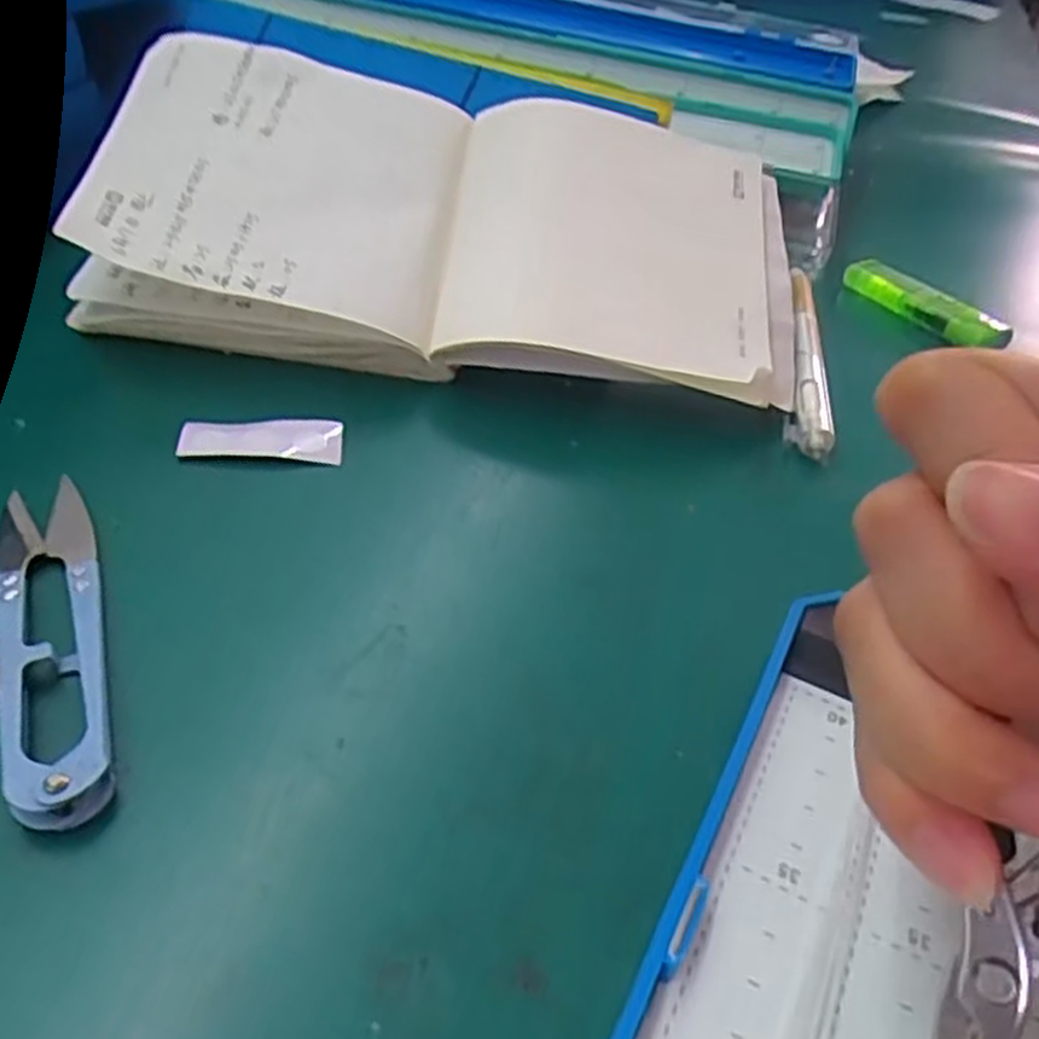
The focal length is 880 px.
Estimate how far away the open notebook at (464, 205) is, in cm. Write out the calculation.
Edge pixels: (55, 219), (794, 325)
True span across the view: about 27.0 cm
Span in pixels = sqrt((794 - 55)^2 + (325 - 219)^2) = 747 px
Depth = focal length * true span / span in pixels = 880 * 27.0 / 747 = 31.8 cm
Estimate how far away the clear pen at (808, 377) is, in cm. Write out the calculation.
Edge pixels: (807, 276), (807, 457)
True span across the view: about 6.8 cm
Span in pixels = 457 - 276 = 181 px
Depth = focal length * true span / span in pixels = 880 * 6.8 / 181 = 33.1 cm
